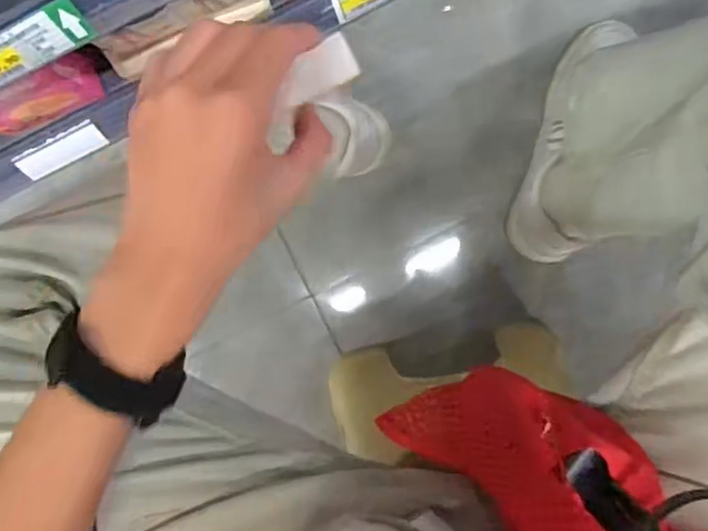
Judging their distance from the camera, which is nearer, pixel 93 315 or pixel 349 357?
pixel 93 315

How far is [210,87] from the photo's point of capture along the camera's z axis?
0.277m

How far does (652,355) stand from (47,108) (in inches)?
22.17

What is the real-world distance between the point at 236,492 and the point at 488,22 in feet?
1.958

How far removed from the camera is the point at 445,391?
1.659ft

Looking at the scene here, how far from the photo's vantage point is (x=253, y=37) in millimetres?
290

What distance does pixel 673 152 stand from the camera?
44.3cm

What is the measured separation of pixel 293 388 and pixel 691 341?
566mm

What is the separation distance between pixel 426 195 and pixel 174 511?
466 mm

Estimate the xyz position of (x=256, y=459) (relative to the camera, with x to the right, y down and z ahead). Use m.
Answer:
(-0.068, 0.129, 0.462)

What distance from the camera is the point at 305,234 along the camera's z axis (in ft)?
2.567

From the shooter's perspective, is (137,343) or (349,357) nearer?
(137,343)

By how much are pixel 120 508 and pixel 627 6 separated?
0.762m

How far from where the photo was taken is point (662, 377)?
1.273ft

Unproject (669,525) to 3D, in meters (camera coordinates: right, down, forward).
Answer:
(0.173, 0.140, 0.394)

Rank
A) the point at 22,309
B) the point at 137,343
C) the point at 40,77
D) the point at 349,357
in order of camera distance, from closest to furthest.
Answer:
1. the point at 137,343
2. the point at 22,309
3. the point at 40,77
4. the point at 349,357

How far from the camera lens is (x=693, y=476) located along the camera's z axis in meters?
0.393

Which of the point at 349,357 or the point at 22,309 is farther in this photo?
the point at 349,357

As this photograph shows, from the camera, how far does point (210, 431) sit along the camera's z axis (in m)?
0.463

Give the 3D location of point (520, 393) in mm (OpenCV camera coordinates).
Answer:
(102, 76, 428)

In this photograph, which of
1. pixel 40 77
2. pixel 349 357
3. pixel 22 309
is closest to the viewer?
pixel 22 309

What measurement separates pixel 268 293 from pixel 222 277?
1.677ft

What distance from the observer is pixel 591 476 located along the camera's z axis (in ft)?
1.224
